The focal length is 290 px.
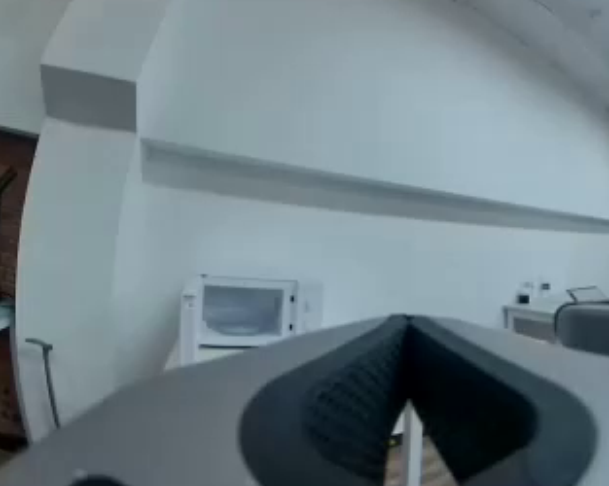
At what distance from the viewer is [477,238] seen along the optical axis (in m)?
1.711

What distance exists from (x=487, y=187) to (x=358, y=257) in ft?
3.032

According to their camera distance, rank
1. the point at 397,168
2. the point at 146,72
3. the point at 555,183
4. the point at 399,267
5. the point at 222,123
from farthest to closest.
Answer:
the point at 555,183 → the point at 399,267 → the point at 397,168 → the point at 222,123 → the point at 146,72

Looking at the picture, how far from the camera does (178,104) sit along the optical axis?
113.3cm

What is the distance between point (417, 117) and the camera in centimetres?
140.6

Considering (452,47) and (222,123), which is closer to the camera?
(222,123)

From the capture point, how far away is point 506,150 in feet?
5.228

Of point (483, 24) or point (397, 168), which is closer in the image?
point (397, 168)

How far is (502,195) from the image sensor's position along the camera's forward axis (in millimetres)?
1574

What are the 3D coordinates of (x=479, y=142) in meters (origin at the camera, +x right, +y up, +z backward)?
(1.073, 0.610, -1.527)

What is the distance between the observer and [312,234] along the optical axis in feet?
4.768

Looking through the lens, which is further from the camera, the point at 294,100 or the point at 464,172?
the point at 464,172

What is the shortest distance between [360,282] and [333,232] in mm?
295

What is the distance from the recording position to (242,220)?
54.09 inches

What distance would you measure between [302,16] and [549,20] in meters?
2.084

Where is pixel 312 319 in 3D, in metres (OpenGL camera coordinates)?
(0.022, -0.278, -1.108)

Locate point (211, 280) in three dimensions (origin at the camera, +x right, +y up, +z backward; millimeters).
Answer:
(-318, -132, -1066)

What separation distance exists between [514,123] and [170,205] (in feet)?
7.302

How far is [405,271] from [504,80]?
5.483 feet

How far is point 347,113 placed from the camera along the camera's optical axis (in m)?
1.309

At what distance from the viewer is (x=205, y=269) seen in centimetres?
133.6

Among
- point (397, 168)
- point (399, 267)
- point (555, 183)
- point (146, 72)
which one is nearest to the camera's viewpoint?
point (146, 72)

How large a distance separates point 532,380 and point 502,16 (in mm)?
2774
